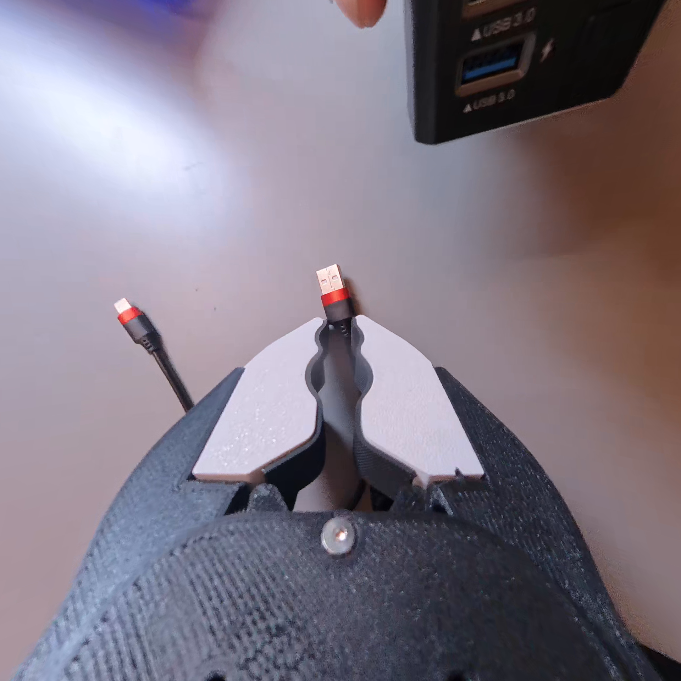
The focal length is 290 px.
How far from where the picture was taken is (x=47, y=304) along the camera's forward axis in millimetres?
157

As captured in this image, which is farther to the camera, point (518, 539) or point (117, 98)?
point (117, 98)

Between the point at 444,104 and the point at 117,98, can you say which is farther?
the point at 117,98

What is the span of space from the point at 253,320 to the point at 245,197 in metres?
0.067

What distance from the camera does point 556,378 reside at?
0.140m

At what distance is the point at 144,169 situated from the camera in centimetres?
15.8

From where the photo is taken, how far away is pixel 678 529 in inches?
5.22

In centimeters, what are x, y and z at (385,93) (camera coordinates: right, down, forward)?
(2.4, -13.1, 15.2)

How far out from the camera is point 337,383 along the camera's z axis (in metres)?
0.146

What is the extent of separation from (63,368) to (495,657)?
20.9cm

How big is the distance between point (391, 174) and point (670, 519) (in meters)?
0.213

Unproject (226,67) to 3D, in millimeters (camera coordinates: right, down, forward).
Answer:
(-63, -151, 158)

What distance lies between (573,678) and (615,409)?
144 millimetres

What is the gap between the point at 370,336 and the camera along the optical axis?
4.37 inches

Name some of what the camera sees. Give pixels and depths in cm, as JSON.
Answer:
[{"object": "black hub", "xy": [516, 70], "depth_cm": 6.5}]

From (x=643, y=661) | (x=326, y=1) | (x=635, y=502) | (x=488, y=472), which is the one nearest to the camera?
(x=643, y=661)

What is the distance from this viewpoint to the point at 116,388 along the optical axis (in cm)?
15.3

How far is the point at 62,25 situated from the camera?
0.541 feet
